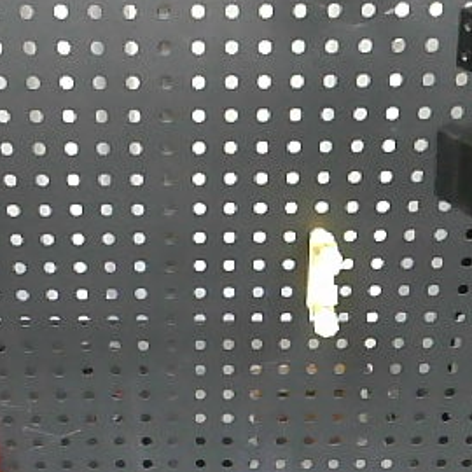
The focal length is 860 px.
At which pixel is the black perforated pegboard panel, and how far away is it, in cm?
(46, 308), 46.4 cm
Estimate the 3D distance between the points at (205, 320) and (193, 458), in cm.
8.8
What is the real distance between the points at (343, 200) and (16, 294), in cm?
17.9
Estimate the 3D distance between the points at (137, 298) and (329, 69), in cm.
15.3
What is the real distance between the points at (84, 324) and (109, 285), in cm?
2.7
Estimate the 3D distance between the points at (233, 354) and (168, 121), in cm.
13.2
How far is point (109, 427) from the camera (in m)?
0.500
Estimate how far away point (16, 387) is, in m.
0.485
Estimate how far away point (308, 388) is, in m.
0.489
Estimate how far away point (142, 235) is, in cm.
44.8
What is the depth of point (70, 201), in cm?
43.7
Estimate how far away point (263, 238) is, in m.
0.450
